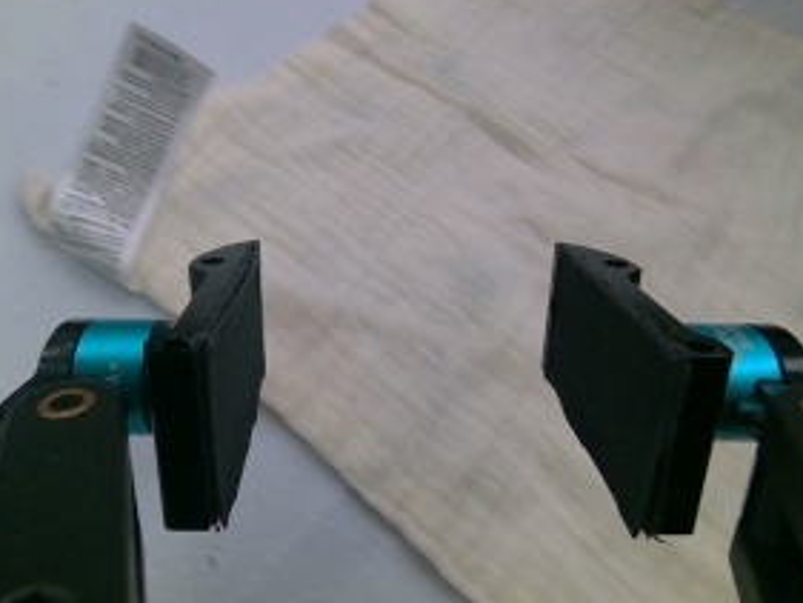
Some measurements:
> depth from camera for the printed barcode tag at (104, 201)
20.3 cm
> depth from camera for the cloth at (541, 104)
26.3 cm
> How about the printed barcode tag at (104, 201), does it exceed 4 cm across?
No
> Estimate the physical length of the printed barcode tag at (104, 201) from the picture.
7.4 cm
